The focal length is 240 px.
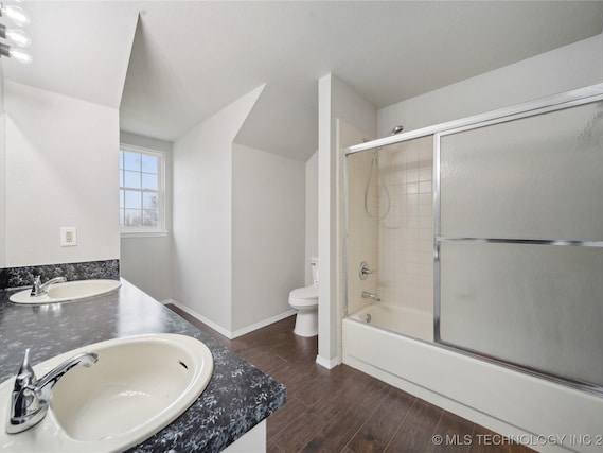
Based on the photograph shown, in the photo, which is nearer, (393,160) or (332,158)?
(332,158)

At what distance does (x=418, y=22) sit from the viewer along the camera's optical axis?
1581mm

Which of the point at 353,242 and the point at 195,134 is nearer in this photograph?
the point at 353,242

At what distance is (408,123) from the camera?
255 cm

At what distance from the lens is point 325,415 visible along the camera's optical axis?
154cm

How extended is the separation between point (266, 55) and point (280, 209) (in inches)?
64.2

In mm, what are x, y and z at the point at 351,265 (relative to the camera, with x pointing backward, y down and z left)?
(-2246, 358, -447)

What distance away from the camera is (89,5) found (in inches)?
47.4

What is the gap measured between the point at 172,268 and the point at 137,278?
45 cm

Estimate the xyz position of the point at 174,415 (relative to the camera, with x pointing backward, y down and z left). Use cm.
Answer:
(-47, 38, 26)

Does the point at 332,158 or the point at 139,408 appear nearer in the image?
the point at 139,408

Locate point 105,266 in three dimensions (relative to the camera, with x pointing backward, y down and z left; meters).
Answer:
(-1.59, 0.28, 1.36)

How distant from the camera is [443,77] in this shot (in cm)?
219

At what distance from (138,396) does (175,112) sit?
2735 mm

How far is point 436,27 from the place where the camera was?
1622mm

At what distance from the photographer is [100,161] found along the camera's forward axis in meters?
1.59

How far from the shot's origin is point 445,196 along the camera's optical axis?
177 cm

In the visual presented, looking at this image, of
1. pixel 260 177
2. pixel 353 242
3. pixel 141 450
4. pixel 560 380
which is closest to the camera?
pixel 141 450

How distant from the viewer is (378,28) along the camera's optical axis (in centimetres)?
161

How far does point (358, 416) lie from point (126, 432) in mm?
1537

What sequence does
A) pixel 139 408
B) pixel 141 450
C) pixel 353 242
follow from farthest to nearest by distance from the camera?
1. pixel 353 242
2. pixel 139 408
3. pixel 141 450

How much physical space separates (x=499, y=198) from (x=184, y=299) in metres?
3.48

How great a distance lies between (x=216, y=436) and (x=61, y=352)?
2.11 ft
